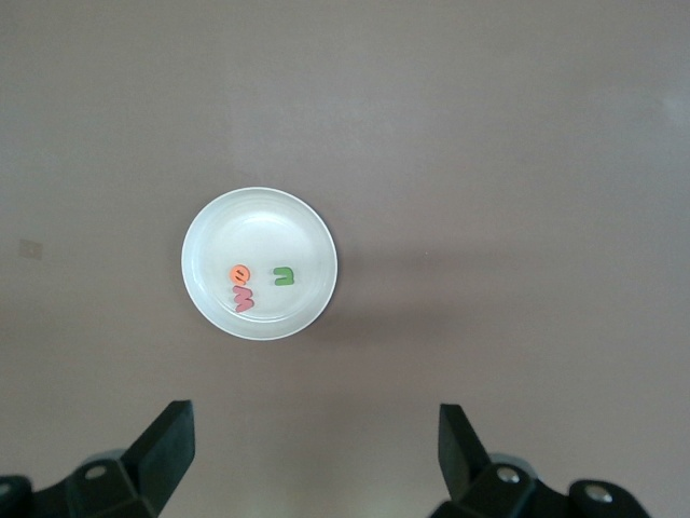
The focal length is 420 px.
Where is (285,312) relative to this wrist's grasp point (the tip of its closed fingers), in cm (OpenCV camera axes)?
(-7.3, 1.0, 39.8)

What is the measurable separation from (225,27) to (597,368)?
0.67 metres

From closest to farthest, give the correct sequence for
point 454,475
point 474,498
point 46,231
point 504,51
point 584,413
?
1. point 474,498
2. point 454,475
3. point 504,51
4. point 46,231
5. point 584,413

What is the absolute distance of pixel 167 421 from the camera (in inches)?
5.17

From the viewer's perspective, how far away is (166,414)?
0.446 ft

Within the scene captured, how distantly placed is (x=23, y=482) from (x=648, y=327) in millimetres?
681

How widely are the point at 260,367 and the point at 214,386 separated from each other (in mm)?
74

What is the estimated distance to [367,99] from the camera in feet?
1.70

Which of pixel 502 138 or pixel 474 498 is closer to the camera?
pixel 474 498

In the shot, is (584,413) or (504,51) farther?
(584,413)

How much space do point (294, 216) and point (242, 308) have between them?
143mm

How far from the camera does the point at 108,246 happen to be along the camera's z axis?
55.4cm

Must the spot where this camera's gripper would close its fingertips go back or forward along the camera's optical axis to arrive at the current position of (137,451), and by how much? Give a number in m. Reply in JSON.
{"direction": "back", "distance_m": 0.048}

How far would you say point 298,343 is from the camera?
1.893ft

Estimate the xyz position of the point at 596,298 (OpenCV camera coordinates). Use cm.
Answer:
(33.9, 5.1, 56.4)

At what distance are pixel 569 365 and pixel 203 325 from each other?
1.684 ft

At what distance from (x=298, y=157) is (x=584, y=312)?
43.9cm

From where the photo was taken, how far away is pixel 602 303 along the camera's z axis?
1.853 ft

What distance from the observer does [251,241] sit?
548 mm

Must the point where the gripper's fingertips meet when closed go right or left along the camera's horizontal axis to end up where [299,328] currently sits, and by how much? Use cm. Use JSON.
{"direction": "left", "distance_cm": 5.3}

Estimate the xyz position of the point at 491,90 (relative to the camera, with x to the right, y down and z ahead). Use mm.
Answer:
(178, -212, 516)

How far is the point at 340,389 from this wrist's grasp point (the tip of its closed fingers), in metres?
0.44

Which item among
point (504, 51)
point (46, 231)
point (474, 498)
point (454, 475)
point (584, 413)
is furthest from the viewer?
point (584, 413)

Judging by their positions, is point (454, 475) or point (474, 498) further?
point (454, 475)

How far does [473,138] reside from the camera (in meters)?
0.53

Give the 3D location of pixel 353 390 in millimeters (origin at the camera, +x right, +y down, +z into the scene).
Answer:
(8, 183, 589)

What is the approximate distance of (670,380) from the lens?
58.3cm
